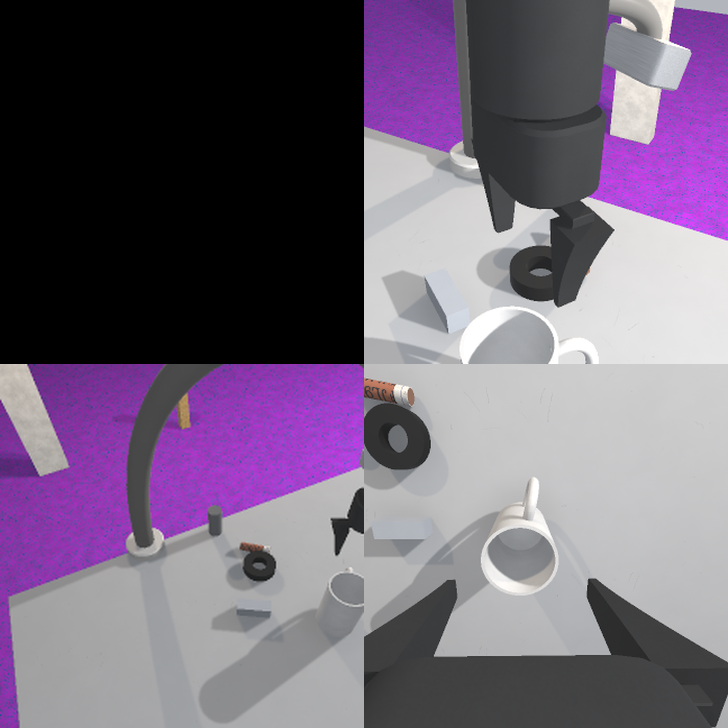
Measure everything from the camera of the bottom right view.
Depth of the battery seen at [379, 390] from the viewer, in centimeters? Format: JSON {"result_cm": 20.7}
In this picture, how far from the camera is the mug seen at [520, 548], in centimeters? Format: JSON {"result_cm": 30.4}
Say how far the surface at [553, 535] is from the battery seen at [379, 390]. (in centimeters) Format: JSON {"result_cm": 25.7}
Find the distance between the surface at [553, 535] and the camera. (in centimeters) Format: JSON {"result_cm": 30.7}
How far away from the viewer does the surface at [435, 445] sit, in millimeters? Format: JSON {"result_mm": 249}
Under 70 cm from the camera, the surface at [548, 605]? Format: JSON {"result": true}
